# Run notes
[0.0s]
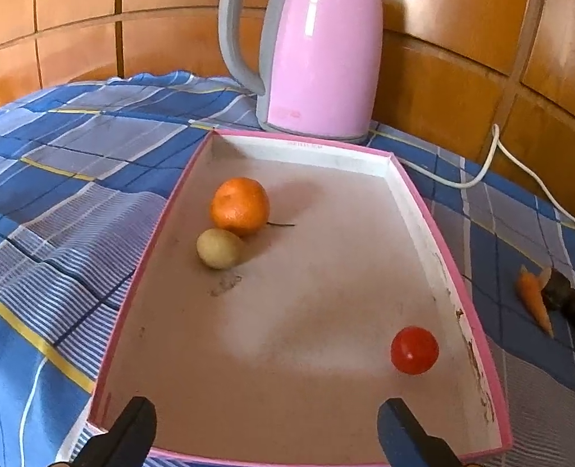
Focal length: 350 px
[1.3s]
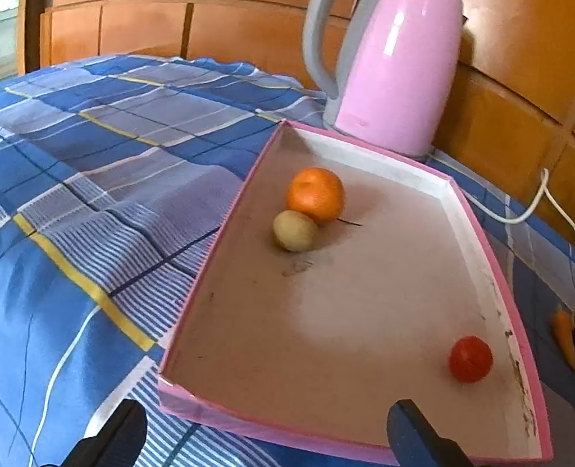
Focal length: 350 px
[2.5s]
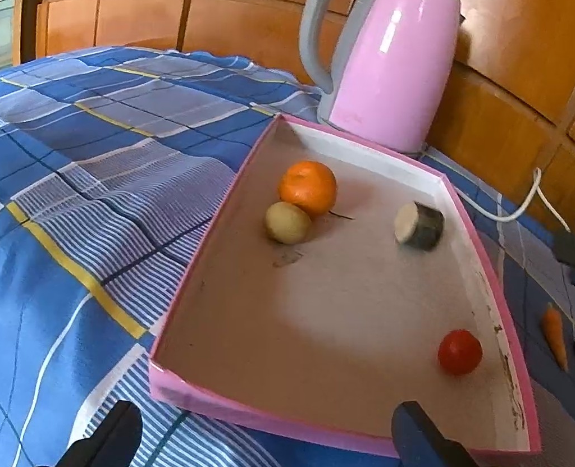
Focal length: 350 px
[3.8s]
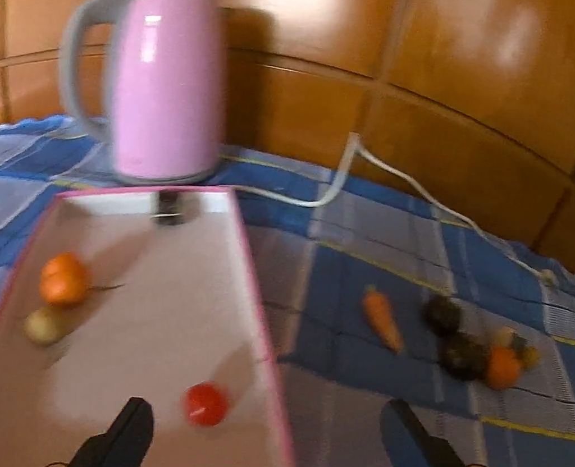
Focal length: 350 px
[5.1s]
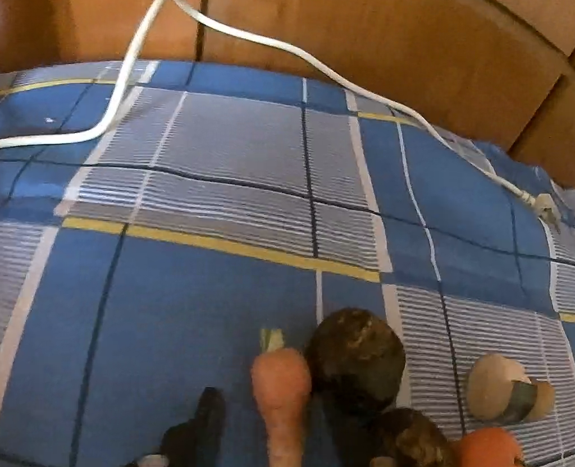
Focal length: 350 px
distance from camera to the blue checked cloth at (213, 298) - 142 millimetres
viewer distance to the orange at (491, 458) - 97 millimetres
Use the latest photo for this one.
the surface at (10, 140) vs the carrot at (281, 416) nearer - The carrot at (281, 416)
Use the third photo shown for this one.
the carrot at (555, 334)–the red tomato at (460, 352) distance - 171 millimetres
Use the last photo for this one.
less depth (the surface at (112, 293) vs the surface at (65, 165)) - The surface at (112, 293)
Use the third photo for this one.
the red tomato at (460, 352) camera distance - 160 millimetres
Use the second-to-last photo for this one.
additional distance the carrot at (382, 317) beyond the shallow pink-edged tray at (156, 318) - 44 millimetres
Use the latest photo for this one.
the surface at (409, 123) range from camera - 279 millimetres
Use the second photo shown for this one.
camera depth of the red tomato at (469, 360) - 156 millimetres
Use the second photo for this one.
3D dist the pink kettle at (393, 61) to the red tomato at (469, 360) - 318 millimetres
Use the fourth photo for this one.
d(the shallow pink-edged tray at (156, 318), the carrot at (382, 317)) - 182 millimetres
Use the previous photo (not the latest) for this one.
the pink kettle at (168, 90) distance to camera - 335 millimetres
